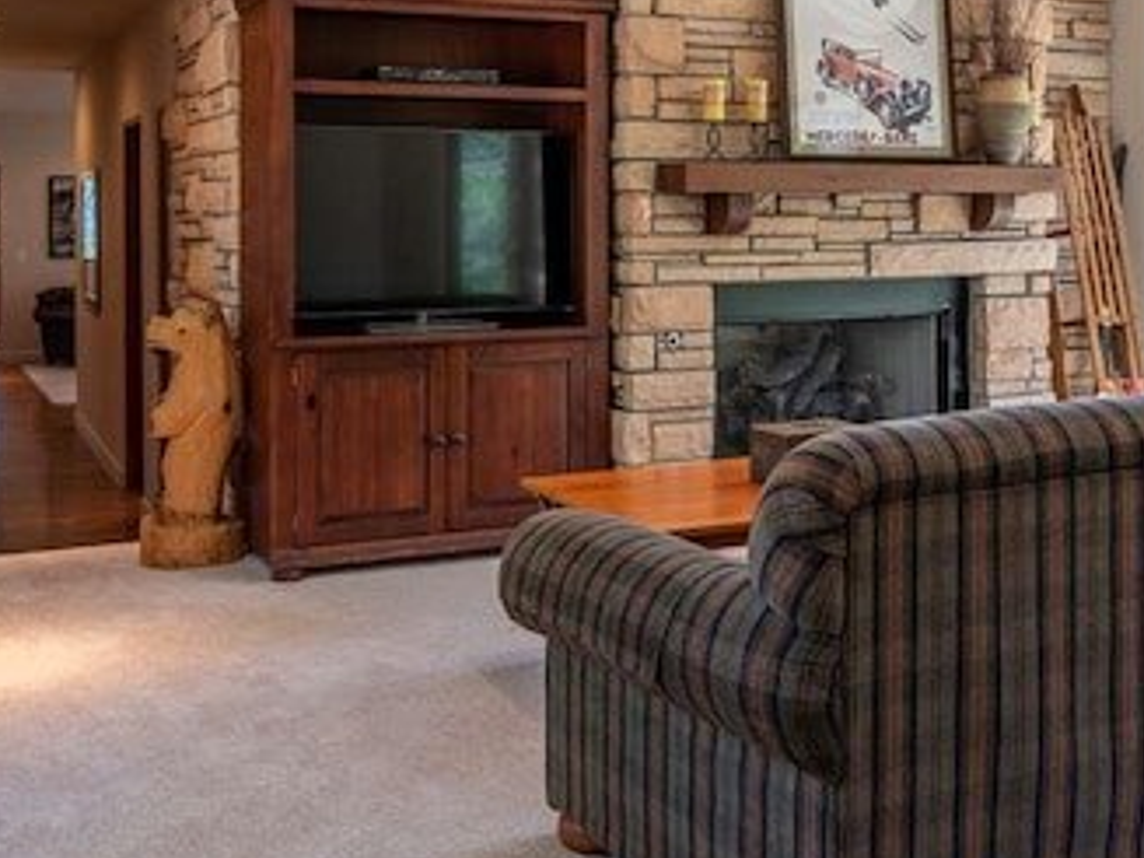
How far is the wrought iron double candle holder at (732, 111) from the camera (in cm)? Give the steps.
Edge pixels: (736, 79), (736, 157)
Actual size ≈ 28.2 cm
Apparent size = 157 - 79 = 78 px
Focal length ≈ 1560 px
Distance from the camera = focal length * actual size / apparent size = 1560 * 28.2 / 78 = 564.0 cm
